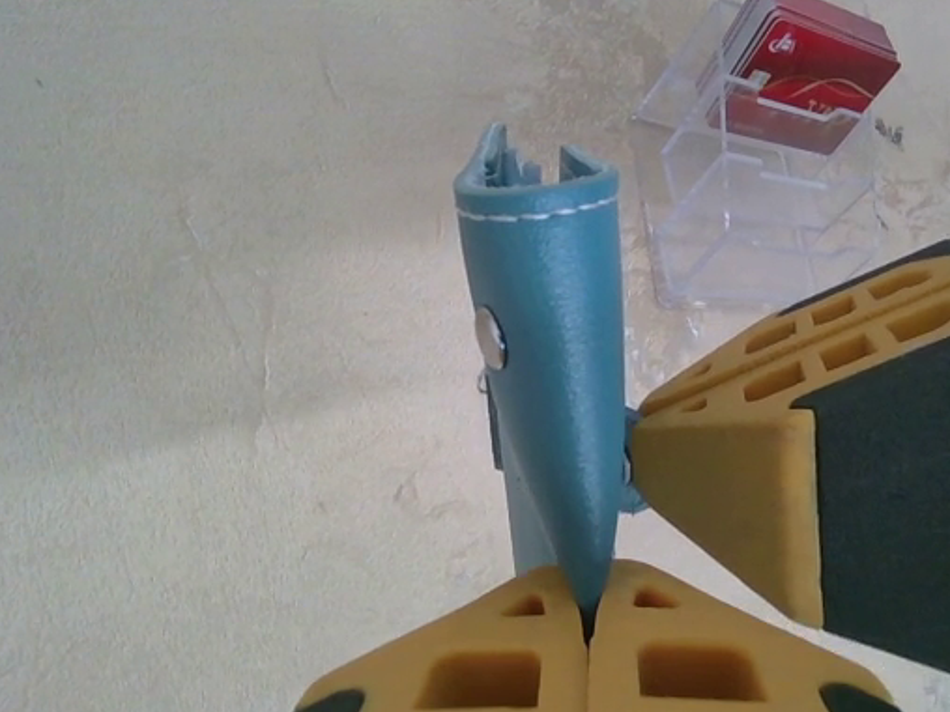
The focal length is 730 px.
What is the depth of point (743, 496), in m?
0.108
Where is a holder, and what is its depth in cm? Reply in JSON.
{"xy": [552, 359], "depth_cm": 7.1}
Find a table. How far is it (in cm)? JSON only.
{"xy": [197, 264], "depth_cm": 22.7}
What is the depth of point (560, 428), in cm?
7.3
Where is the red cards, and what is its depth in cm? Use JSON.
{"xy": [806, 56], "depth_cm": 31.3}
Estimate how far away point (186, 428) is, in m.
0.215
